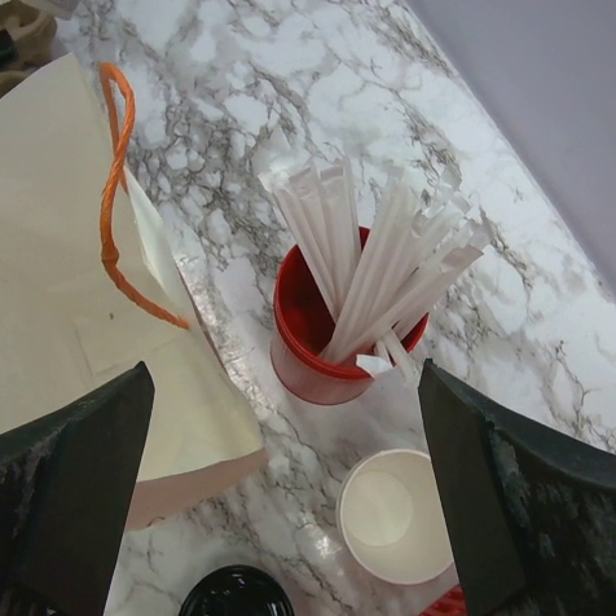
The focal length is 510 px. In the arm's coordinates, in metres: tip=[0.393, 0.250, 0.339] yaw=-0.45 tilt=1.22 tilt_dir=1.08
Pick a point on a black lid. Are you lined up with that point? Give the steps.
Black lid: at (237, 594)
Spot straight below the gripper: (262, 459)
Offset right in the image ≈ -0.017 m
Offset up in the image ≈ -0.102 m
Image right, in the arm's axes = (cos(yaw), sin(yaw)) = (cos(-0.45), sin(-0.45)) = (0.900, -0.435)
Image up, in the arm's axes = (-sin(yaw), cos(yaw)) = (0.435, 0.900)
Move = offset right × image right + offset up × image up = -0.017 × (0.900, -0.435) + (-0.102) × (0.435, 0.900) = (-0.060, -0.084) m
Goal = tip + move = (0.393, 0.250) + (-0.060, -0.084) = (0.333, 0.166) m
Length of the move = √((-0.060)² + (-0.084)²) = 0.103 m
Lined up (within 0.02 m)? 0.103 ≥ 0.02, so no
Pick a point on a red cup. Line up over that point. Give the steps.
Red cup: at (306, 324)
Spot straight below the gripper: (262, 459)
Offset right in the image ≈ 0.036 m
Offset up in the image ≈ 0.118 m
Image right, in the arm's axes = (cos(yaw), sin(yaw)) = (cos(-0.45), sin(-0.45)) = (0.900, -0.435)
Image up, in the arm's axes = (-sin(yaw), cos(yaw)) = (0.435, 0.900)
Move = offset right × image right + offset up × image up = 0.036 × (0.900, -0.435) + 0.118 × (0.435, 0.900) = (0.084, 0.091) m
Goal = tip + move = (0.393, 0.250) + (0.084, 0.091) = (0.477, 0.341) m
Length of the move = √(0.084² + 0.091²) = 0.124 m
Lined up already (within 0.02 m)? 0.124 ≥ 0.02, so no
